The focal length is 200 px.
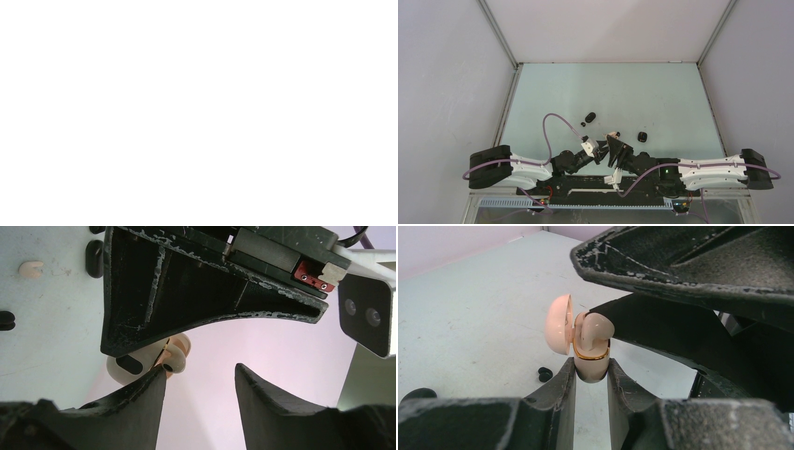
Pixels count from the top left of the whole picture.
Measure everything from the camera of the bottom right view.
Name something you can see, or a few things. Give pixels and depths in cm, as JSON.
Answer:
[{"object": "charging case", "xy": [591, 366], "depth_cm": 11.8}, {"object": "earbud", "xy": [596, 331], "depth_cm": 11.3}]

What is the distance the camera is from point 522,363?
0.34 m

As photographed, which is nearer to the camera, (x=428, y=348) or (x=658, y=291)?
(x=658, y=291)

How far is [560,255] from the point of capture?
0.65 metres

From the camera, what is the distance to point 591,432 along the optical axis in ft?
0.87

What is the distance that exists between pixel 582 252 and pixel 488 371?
0.32 m

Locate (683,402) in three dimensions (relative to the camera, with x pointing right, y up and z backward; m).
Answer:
(0.015, -0.011, -0.034)

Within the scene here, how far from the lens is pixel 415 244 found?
0.51m

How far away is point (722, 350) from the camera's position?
0.317 feet

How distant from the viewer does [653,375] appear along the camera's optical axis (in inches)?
13.08

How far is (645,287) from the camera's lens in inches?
2.69

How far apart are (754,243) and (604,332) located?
0.242 ft

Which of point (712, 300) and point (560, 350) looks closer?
point (712, 300)

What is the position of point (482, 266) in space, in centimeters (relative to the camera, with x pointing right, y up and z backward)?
(-33.3, 20.9, -57.6)

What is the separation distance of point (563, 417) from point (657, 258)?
0.219ft

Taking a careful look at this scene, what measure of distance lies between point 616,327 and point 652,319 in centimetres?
2.0

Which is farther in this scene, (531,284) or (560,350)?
(531,284)

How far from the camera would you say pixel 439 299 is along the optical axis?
45.5cm
